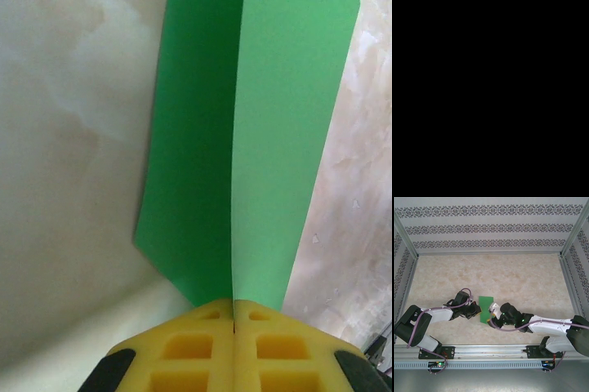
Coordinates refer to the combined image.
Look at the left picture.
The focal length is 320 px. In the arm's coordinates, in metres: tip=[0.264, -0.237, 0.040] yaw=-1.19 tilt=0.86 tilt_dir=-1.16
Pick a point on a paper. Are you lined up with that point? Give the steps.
Paper: pixel (286, 147)
Going straight down, the gripper lands at: (201, 294)
Offset right in the image ~ 0.057 m
Offset up in the image ~ 0.035 m
Image right, in the arm's axes = (cos(yaw), sin(yaw)) = (cos(-1.19), sin(-1.19)) = (0.372, -0.928)
Image up, in the arm's axes = (-sin(yaw), cos(yaw)) = (0.928, 0.372)
Move = offset right * image right + offset up * image up = 0.057 * (0.372, -0.928) + 0.035 * (0.928, 0.372) = (0.054, -0.040) m
New position = tip + move = (0.264, -0.237) + (0.054, -0.040) = (0.318, -0.277) m
Length of the move = sqrt(0.054**2 + (-0.040)**2) = 0.067 m
Lined up (within 0.02 m)? 0.067 >= 0.02, so no
